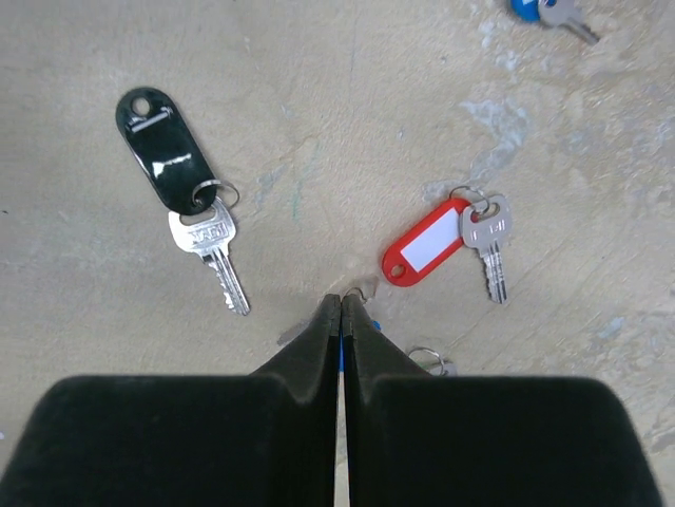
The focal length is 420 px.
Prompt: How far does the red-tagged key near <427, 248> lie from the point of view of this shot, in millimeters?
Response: 180 millimeters

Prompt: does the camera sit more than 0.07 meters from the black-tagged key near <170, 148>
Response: yes

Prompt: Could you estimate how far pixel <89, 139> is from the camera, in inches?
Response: 6.0 inches

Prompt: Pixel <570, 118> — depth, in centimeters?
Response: 17.6 centimeters

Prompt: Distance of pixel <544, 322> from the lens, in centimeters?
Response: 20.7 centimeters

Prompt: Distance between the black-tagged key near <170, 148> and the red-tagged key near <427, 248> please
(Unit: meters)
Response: 0.111 meters

